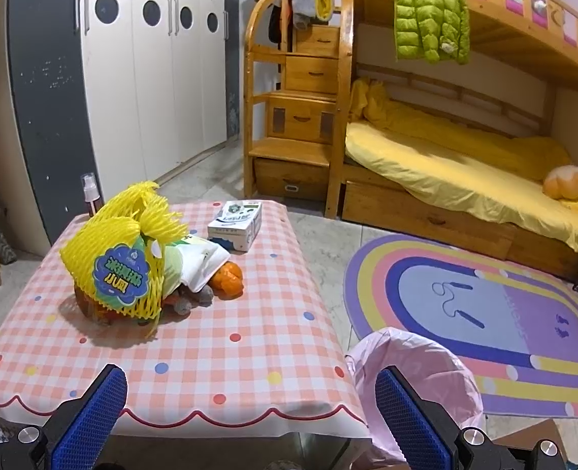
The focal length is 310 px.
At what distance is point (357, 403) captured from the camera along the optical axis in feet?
0.949

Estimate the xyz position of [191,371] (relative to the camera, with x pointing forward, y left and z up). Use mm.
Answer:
(285, 98, -138)

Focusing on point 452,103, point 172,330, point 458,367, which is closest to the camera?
point 172,330

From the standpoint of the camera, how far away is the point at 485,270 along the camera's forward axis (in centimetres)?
128.3

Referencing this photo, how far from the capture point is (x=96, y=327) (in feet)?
1.046

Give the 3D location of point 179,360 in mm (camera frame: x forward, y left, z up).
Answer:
(295, 114, -130)

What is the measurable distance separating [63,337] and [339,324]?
2.616 ft

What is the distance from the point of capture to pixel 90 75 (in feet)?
3.564

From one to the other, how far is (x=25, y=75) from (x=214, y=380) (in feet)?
4.187

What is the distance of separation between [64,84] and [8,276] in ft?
2.945

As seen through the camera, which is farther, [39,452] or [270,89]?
[270,89]

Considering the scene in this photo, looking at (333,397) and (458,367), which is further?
(458,367)

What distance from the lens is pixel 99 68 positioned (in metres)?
1.127

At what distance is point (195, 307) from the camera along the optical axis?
368mm

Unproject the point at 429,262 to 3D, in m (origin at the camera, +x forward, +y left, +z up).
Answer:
(1.294, -0.629, -0.102)

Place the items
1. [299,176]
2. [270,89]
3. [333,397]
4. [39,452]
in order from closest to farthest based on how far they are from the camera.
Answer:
[39,452]
[333,397]
[299,176]
[270,89]

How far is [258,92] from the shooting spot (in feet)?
8.927

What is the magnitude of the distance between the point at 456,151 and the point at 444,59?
35.79 inches

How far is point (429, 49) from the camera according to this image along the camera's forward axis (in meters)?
1.090

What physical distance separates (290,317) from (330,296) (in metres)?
0.709

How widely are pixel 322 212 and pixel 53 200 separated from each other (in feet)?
4.220

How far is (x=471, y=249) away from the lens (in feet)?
4.650

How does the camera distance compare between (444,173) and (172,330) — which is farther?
(444,173)
